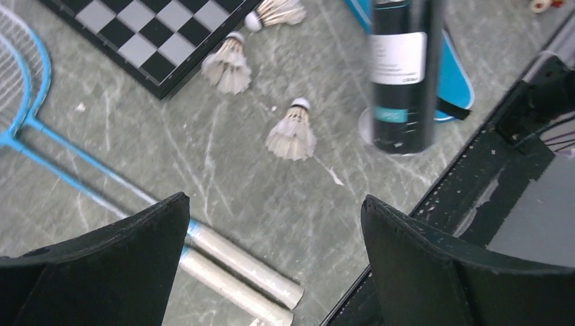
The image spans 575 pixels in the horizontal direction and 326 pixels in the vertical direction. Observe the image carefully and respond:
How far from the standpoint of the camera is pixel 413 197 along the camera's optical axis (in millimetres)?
445

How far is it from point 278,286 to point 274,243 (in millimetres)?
56

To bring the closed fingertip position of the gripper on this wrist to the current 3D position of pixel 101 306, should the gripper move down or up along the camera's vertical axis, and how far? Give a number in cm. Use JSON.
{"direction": "down", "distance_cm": 2.1}

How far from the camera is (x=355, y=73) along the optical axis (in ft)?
1.515

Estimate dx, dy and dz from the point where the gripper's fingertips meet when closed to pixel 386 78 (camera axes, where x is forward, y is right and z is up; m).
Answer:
(0.131, 0.101, 0.100)

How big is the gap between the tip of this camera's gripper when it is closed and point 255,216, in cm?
26.1

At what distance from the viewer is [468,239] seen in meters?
0.443

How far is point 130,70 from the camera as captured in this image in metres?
0.383

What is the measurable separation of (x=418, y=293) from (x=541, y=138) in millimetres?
581

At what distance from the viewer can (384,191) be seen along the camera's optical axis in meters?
0.439

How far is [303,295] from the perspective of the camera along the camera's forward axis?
1.302 ft

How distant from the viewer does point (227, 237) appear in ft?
1.286

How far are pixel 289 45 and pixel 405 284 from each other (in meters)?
0.422

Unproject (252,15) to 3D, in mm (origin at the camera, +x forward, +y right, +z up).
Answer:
(421, -49, 216)

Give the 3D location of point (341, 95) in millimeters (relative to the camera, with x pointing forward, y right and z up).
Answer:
(452, 84, 107)

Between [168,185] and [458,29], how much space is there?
0.545m

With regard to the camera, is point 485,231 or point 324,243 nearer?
point 324,243

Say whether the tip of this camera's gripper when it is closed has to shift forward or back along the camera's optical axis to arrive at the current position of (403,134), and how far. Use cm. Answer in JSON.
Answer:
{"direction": "forward", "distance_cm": 15.1}

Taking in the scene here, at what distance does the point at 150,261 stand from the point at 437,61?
280 mm

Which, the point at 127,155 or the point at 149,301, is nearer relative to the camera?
the point at 149,301

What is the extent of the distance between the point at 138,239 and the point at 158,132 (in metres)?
0.334

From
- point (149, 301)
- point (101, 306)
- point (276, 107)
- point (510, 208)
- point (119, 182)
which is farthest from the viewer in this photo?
point (510, 208)

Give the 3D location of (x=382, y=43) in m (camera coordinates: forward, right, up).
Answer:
(0.268, 0.088, 0.112)

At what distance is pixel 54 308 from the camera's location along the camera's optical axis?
0.207 feet

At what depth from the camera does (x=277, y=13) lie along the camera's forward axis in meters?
0.418

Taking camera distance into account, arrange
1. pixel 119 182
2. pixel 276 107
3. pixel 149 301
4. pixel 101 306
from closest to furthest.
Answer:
1. pixel 101 306
2. pixel 149 301
3. pixel 119 182
4. pixel 276 107

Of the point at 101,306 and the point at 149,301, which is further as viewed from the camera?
the point at 149,301
